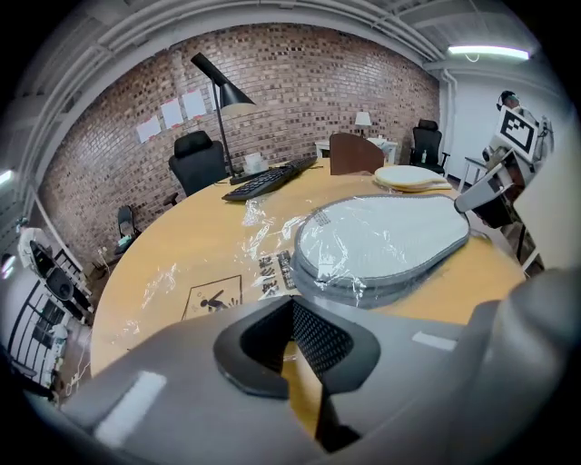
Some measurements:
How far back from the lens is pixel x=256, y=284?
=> 14.3 cm
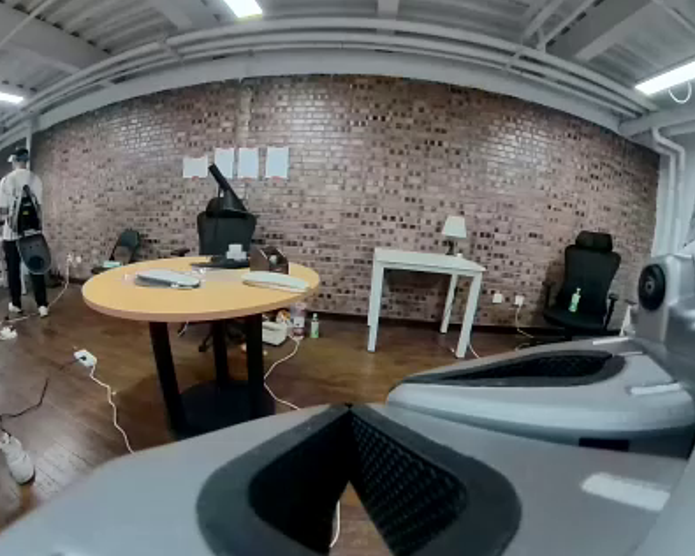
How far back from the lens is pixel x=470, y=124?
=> 214.9 cm
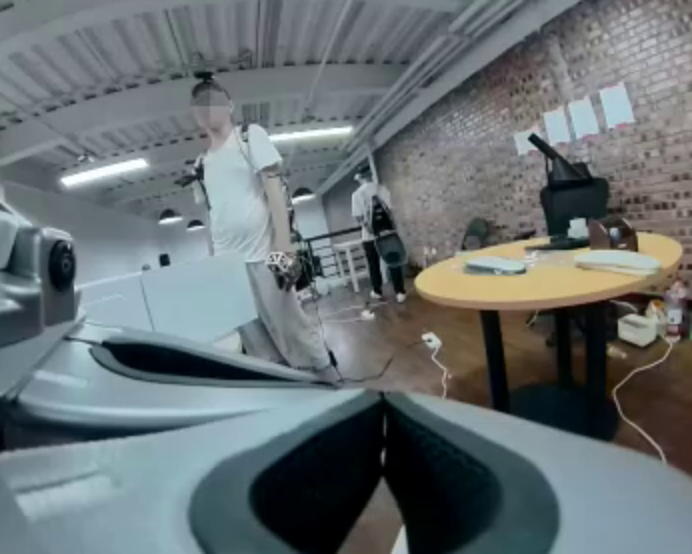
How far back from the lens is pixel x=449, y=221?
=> 383.1 cm
